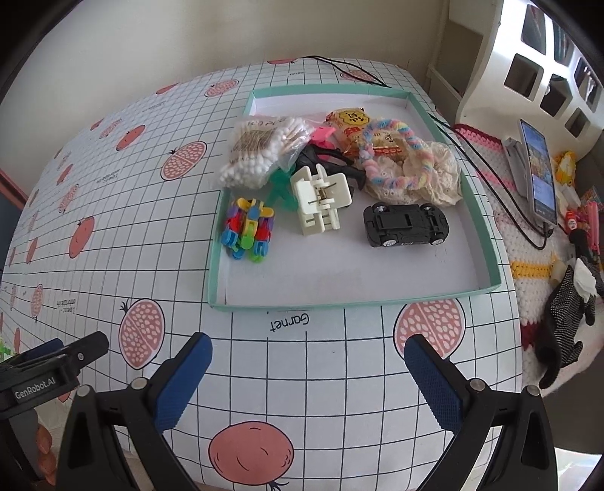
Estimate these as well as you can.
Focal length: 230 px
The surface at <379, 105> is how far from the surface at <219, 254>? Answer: Approx. 301 mm
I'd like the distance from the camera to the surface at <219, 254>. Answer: Approx. 174 mm
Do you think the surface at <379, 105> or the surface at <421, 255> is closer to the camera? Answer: The surface at <421, 255>
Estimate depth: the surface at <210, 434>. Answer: Approx. 142 mm
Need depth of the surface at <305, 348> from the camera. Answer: Approx. 166 mm
